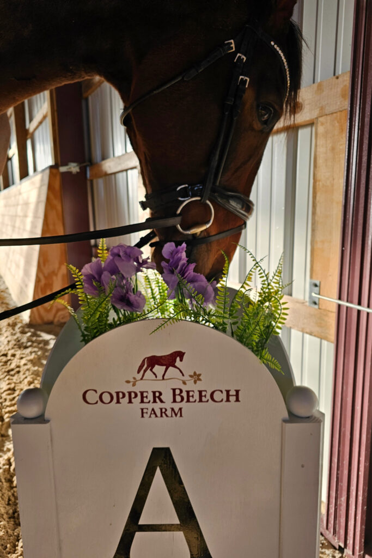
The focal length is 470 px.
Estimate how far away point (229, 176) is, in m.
0.97
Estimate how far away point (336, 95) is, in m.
1.07
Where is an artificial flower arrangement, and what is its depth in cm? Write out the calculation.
Pixel: (175, 296)
Endpoints: (63, 293), (285, 313)
Apparent span = √((285 − 63)² + (313 − 293)²) = 223 px
Actual span ≈ 32.7 cm
Distance from the camera = focal length × actual span / apparent span = 470 × 32.7 / 223 = 68.9 cm
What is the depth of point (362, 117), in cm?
96.6
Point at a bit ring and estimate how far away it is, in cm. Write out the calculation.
Pixel: (196, 226)
Endpoints: (191, 234), (200, 198)
Apparent span = √((200 − 191)² + (234 − 198)²) = 37 px
Actual span ≈ 7.7 cm
Distance from the camera = focal length × actual span / apparent span = 470 × 7.7 / 37 = 97.8 cm
